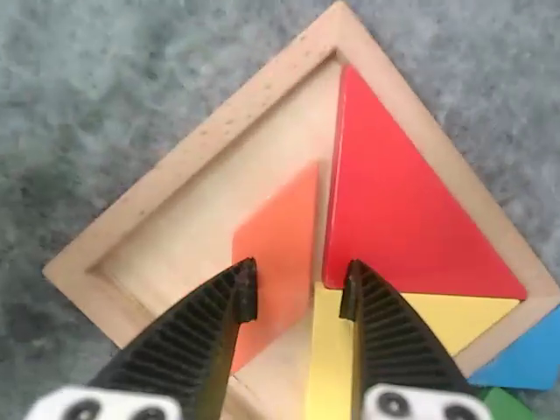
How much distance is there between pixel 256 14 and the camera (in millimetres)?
122

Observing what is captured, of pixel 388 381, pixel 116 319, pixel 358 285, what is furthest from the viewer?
pixel 116 319

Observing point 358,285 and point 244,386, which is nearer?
point 358,285

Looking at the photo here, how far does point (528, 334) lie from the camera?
13.4 centimetres

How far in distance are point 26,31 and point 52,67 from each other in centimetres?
1.3

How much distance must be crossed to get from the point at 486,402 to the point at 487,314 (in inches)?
1.30

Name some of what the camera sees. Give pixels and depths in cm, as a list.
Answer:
- red triangle [394, 211]: 12.7 cm

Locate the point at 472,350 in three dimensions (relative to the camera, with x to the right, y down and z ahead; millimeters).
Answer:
(66, 49, 134)

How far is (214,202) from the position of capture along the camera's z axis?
129mm

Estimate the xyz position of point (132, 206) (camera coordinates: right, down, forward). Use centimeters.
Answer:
(-4.5, 0.0, 12.4)

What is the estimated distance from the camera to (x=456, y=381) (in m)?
0.08

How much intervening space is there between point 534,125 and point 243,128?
0.10 m

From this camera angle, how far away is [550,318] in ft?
0.44

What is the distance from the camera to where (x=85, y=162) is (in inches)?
4.97

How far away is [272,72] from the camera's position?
0.12m

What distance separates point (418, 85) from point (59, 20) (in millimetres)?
113

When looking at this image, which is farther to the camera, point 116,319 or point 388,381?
point 116,319

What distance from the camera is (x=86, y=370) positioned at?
13.6 centimetres
